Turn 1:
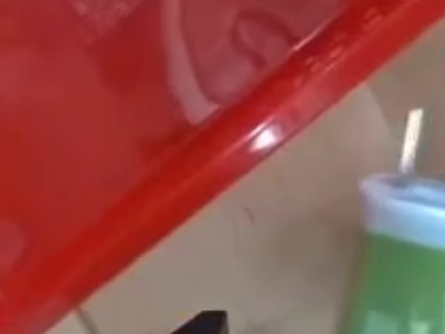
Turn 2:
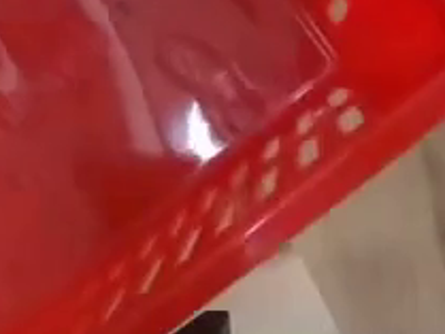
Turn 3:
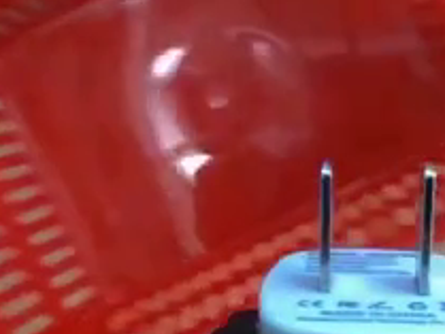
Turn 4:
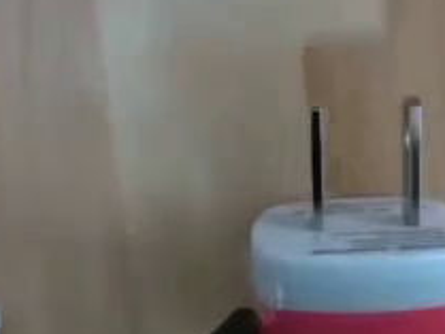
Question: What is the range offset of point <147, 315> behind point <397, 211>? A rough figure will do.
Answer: about 24 mm

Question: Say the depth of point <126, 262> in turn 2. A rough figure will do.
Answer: about 144 mm

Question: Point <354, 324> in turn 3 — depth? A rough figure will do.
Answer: about 82 mm

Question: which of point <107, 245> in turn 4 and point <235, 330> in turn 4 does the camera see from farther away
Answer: point <107, 245> in turn 4

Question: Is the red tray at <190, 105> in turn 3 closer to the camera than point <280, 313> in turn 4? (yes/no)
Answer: no

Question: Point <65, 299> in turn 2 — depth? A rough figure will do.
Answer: about 151 mm

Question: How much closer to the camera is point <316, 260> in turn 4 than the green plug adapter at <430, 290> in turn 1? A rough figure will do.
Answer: 47 mm

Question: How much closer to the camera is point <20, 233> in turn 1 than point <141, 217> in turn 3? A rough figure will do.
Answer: 55 mm

